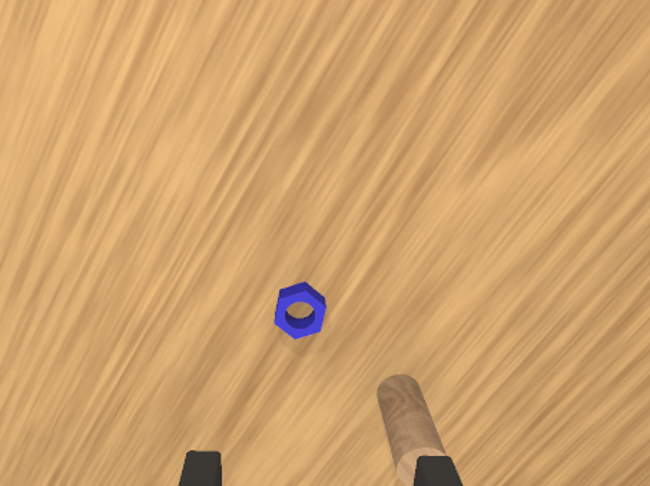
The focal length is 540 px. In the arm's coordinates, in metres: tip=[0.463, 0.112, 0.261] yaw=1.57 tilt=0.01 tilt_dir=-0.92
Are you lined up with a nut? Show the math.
Nut: pixel (302, 323)
Where the gripper would land: (302, 238)
Gap right in the picture ≈ 0.002 m
Gap up in the picture ≈ -0.047 m
Picture right, in the arm's axes = (cos(yaw), sin(yaw)) = (cos(1.57), sin(1.57)) = (0.001, 1.000)
Picture up, in the arm's axes = (-sin(yaw), cos(yaw)) = (-1.000, 0.001)
Move = gap right × picture right + gap up × picture up = 0.002 × (0.001, 1.000) + (-0.047) × (-1.000, 0.001) = (0.047, 0.002) m
Goal = tip + move = (0.463, 0.112) + (0.047, 0.002) = (0.510, 0.114) m
Distance to move = √(0.047² + 0.002²) = 0.047 m
Lined up (within 0.02 m)? 0.047 ≥ 0.02, so no
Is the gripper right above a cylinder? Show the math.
Cylinder: pixel (407, 425)
Where the gripper would land: (302, 238)
Gap right in the picture ≈ 0.056 m
Gap up in the picture ≈ -0.083 m
Picture right, in the arm's axes = (cos(yaw), sin(yaw)) = (cos(1.57), sin(1.57)) = (0.001, 1.000)
Picture up, in the arm's axes = (-sin(yaw), cos(yaw)) = (-1.000, 0.001)
Move = gap right × picture right + gap up × picture up = 0.056 × (0.001, 1.000) + (-0.083) × (-1.000, 0.001) = (0.083, 0.056) m
Goal = tip + move = (0.463, 0.112) + (0.083, 0.056) = (0.546, 0.168) m
Distance to move = √(0.083² + 0.056²) = 0.100 m
Lined up (within 0.02 m)? 0.100 ≥ 0.02, so no
